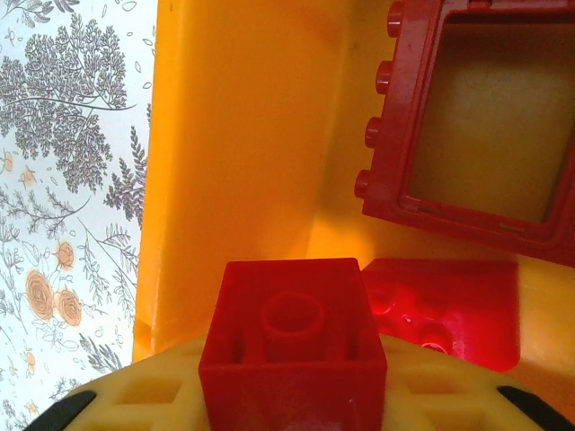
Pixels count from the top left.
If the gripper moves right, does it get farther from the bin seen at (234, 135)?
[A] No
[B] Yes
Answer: [B]
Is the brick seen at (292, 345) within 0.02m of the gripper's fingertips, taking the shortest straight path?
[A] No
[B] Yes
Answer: [A]
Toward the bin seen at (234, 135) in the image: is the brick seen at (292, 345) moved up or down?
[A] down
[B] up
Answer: [B]
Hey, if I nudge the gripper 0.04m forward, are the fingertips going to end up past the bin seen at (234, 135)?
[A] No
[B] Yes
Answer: [B]
